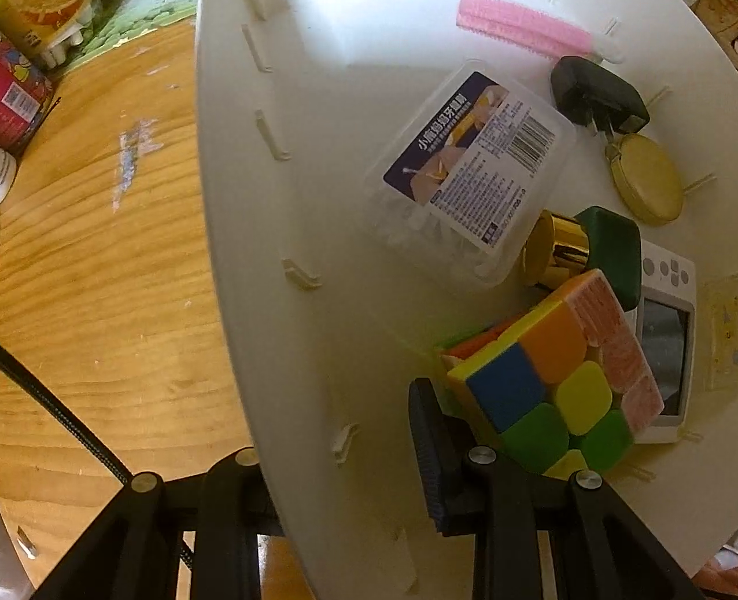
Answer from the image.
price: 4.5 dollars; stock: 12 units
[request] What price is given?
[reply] 4.5 dollars
[request] Is the distance from the camera to the point at 191,488 greater than the distance to the round yellowish tin @ 644,181?
[reply] nope
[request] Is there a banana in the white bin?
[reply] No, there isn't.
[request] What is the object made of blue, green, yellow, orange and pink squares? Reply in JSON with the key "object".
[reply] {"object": "puzzle cube"}
[request] How far does the pink comb-like strip @ 520,25 lie from the point of view of this shot?
[reply] 14.3 centimeters
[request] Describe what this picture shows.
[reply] A black gripper reaches into a white bin on a wooden table, with a colourful puzzle cube, a clear plastic box with a printed label and several other small items inside.
[request] What's the camera-distance offset of the dark screen @ 664,352 beyond the multicoloured puzzle cube @ 549,375?
[reply] 3.2 centimeters
[request] The gold cap @ 555,249 further away than the black plug adapter @ 595,97?
[reply] nope
